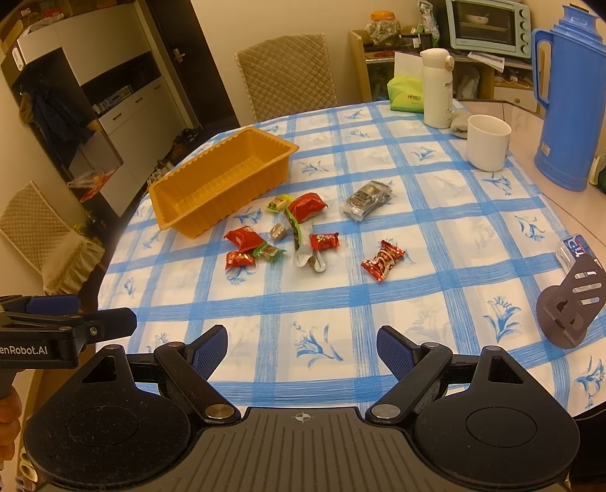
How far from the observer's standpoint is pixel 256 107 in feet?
4.059

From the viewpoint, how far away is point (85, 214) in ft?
6.163

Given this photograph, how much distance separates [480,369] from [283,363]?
0.257 m

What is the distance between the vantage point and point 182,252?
468 mm

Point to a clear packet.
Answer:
(367, 199)

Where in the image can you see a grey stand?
[572,307]

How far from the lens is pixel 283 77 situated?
1132 millimetres

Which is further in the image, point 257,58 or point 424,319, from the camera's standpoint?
point 257,58

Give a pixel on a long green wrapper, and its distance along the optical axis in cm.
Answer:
[297,231], 38.6 cm

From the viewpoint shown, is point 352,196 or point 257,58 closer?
point 352,196

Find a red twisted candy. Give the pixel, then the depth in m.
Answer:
(382, 259), 0.336 m

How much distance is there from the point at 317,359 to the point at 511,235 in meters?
0.316

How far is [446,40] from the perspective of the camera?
850 mm

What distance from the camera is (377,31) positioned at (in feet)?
3.010

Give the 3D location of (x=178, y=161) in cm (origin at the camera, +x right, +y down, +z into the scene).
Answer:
(-128.8, -104.9, 263.1)

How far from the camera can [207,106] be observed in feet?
9.502

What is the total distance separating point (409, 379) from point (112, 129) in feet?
8.783

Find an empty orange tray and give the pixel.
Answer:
(223, 182)

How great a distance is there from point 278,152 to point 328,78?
90.6 cm

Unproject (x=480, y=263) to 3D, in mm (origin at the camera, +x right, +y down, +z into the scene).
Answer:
(229, 3, 313)

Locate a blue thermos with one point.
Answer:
(567, 98)

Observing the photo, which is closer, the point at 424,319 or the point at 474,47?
the point at 424,319

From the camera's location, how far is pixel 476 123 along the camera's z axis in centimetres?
39.9
